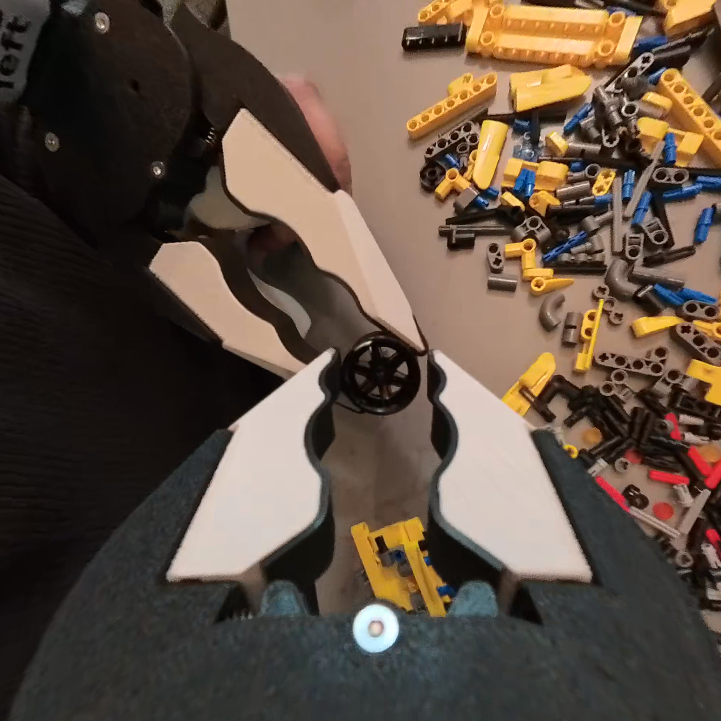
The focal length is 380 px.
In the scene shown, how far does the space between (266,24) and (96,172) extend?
0.225 m

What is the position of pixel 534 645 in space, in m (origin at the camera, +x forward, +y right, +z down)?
(0.046, 0.024, 0.039)

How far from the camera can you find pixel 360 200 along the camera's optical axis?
0.251 m

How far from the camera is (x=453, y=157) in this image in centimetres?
22.8

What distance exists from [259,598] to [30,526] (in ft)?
0.592

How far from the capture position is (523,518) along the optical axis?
0.068 metres

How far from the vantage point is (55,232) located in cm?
24.6

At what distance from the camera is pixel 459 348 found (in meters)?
0.216

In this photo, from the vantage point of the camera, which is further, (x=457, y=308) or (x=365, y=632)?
(x=457, y=308)

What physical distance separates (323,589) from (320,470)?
0.182 m

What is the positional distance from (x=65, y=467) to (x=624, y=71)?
35.2 cm

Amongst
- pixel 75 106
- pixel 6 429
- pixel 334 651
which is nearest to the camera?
pixel 334 651

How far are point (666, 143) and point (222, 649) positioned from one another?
269mm

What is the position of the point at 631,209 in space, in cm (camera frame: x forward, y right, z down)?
(19.2, 14.1, -7.7)

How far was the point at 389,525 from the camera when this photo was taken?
0.214 meters

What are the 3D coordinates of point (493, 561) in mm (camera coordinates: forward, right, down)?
(61, 23, 35)

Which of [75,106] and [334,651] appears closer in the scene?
[334,651]

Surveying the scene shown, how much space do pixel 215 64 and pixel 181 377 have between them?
0.608 feet

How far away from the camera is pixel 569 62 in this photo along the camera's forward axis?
21.6 centimetres

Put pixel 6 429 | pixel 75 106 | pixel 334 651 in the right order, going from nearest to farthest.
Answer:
pixel 334 651 < pixel 75 106 < pixel 6 429

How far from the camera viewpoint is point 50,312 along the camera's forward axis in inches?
8.64

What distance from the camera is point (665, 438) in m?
0.169

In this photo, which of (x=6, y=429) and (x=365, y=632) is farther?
(x=6, y=429)
